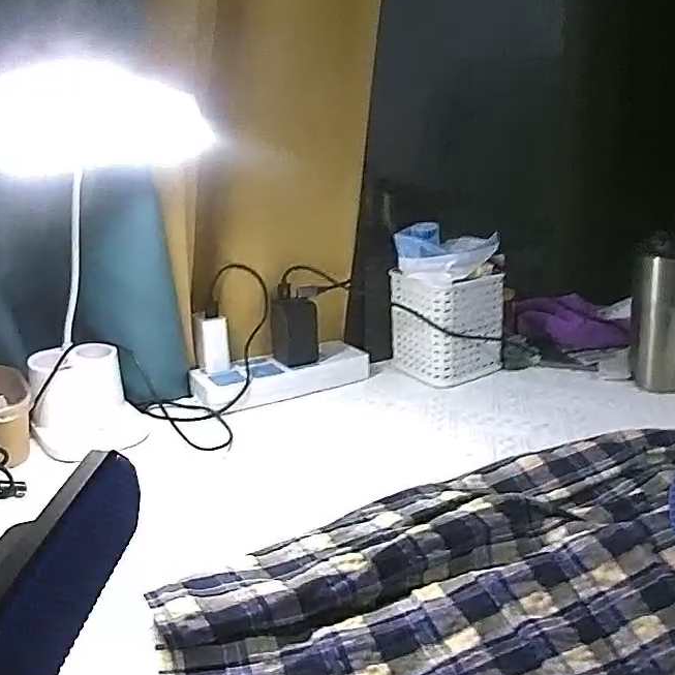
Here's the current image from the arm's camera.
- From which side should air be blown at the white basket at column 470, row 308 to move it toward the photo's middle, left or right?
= right
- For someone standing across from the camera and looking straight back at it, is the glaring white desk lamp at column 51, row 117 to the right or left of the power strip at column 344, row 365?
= right
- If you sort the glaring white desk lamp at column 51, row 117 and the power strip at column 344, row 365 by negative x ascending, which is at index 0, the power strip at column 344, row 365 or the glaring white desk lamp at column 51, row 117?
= the power strip
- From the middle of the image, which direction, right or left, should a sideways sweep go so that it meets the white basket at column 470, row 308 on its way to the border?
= right
